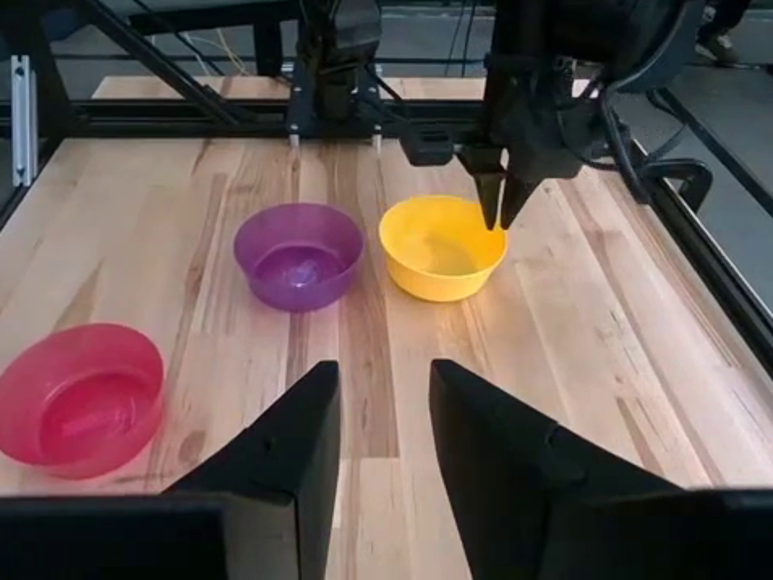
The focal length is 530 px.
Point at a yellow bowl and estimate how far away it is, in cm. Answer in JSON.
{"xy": [441, 248], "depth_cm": 53.1}
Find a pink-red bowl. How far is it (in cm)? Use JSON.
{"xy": [75, 407], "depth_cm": 40.7}
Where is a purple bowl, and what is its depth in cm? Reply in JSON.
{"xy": [297, 240], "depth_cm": 54.0}
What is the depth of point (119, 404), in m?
0.410
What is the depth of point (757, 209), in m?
2.072
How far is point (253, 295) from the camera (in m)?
0.496
